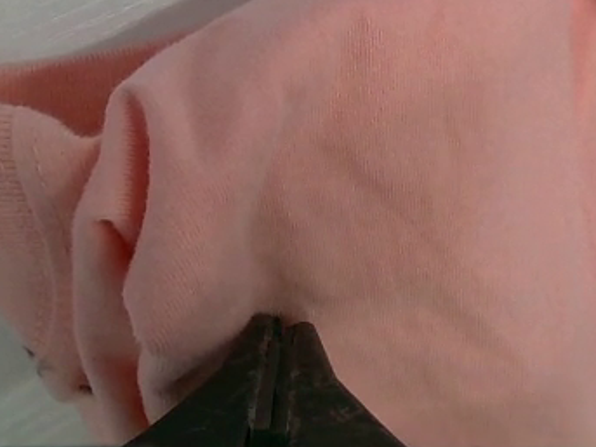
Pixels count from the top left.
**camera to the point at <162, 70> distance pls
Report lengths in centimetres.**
10.8

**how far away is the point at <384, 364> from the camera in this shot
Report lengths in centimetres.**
15.2

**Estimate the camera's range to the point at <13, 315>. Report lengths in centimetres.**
12.2

